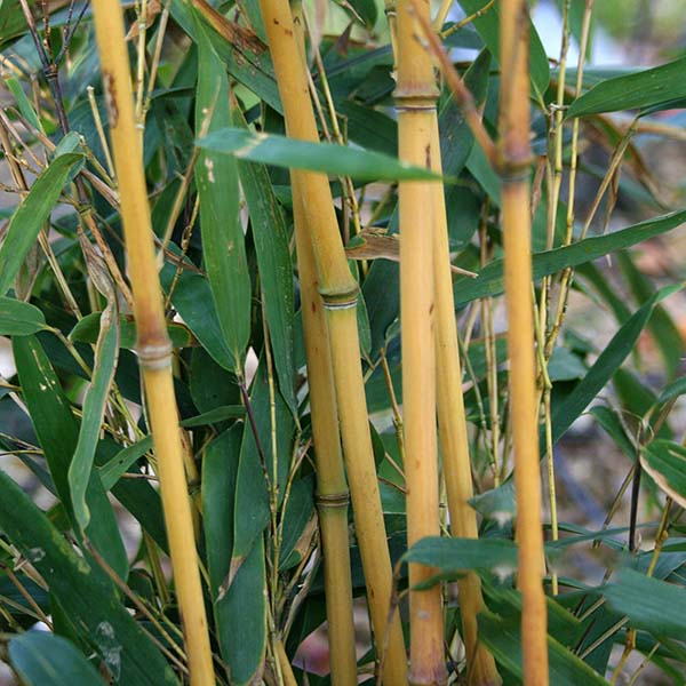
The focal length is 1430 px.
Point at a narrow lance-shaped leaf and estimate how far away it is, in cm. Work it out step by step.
Position in the image: (220, 205)
Edge pixels: (199, 20), (237, 369)
Size in pixels = √((237 − 199)² + (369 − 20)²) = 351 px
Actual size ≈ 16.0 cm
Depth = focal length × actual size ÷ size in pixels = 1430 × 16.0 ÷ 351 = 65.2 cm
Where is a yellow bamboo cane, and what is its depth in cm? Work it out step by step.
Position in the image: (454, 438)
Edge pixels: (436, 122), (477, 685)
Size in pixels = √((477 − 436)² + (685 − 122)²) = 564 px
Actual size ≈ 25.9 cm
Depth = focal length × actual size ÷ size in pixels = 1430 × 25.9 ÷ 564 = 65.7 cm
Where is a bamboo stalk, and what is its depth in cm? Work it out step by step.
Position in the image: (325, 446)
Edge pixels: (293, 7), (348, 684)
Size in pixels = √((348 − 293)² + (684 − 7)²) = 679 px
Actual size ≈ 33.3 cm
Depth = focal length × actual size ÷ size in pixels = 1430 × 33.3 ÷ 679 = 70.1 cm
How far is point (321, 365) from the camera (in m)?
0.684
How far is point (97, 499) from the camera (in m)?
0.660
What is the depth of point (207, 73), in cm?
63.7
